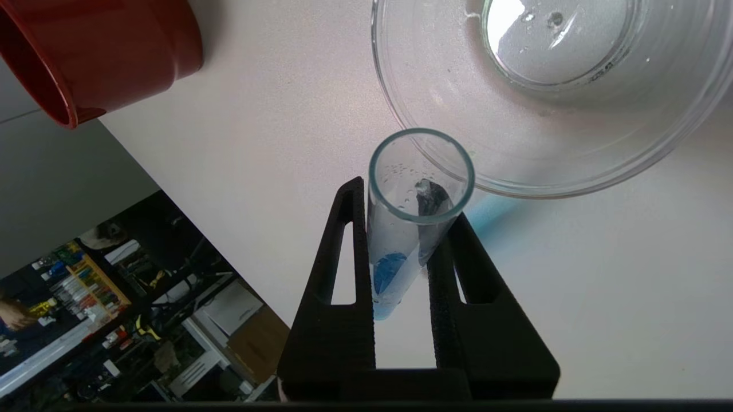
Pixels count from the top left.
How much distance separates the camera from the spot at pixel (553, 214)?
15.9 cm
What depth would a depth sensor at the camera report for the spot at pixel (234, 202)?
35.6 cm
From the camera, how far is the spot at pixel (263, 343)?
232.2 cm
